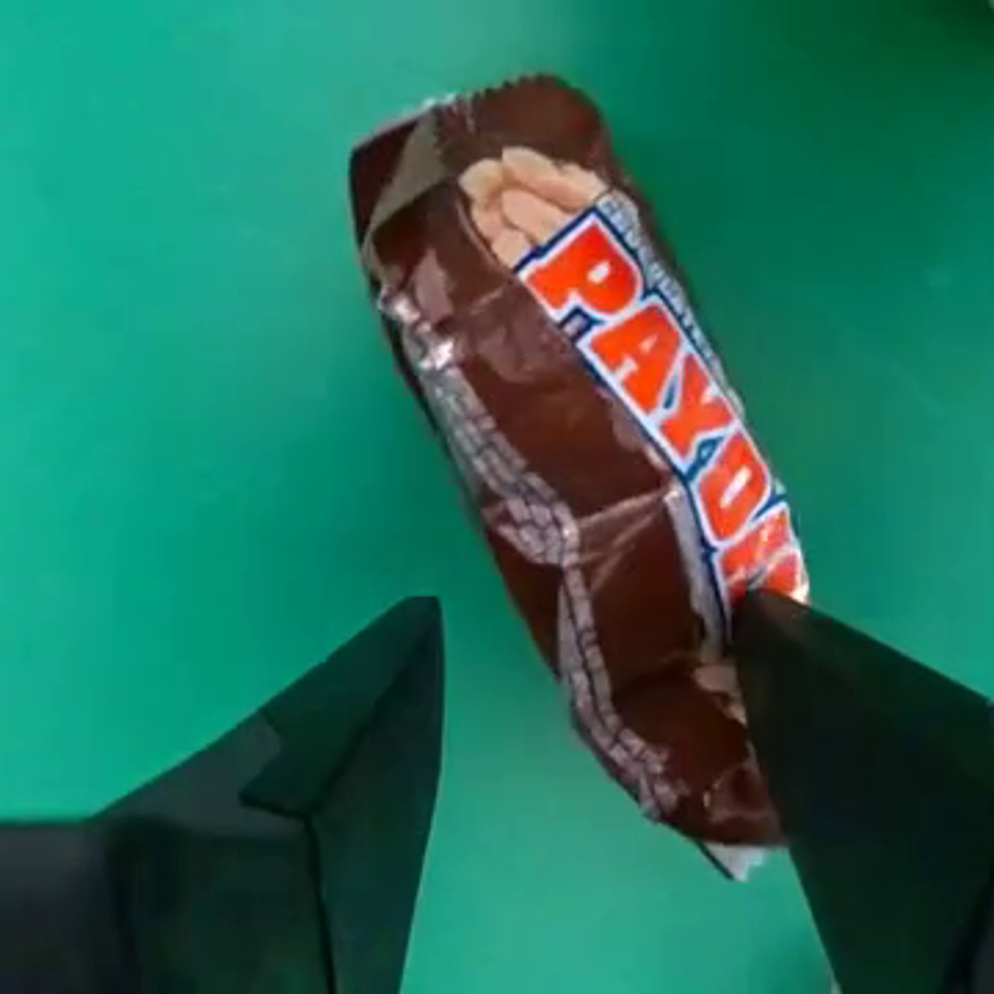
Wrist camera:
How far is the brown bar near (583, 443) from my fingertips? roughly 1.1 inches
